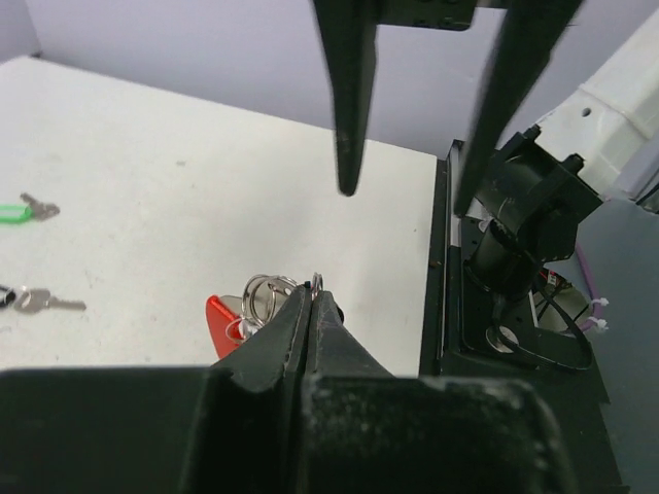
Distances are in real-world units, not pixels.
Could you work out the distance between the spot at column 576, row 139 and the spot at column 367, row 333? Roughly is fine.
Around 224 mm.
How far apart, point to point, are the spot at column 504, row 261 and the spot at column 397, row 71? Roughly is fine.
Around 359 mm.
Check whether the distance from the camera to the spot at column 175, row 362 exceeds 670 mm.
No.
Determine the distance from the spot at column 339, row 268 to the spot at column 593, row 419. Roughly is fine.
Around 250 mm.
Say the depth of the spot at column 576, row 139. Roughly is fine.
Around 300 mm.
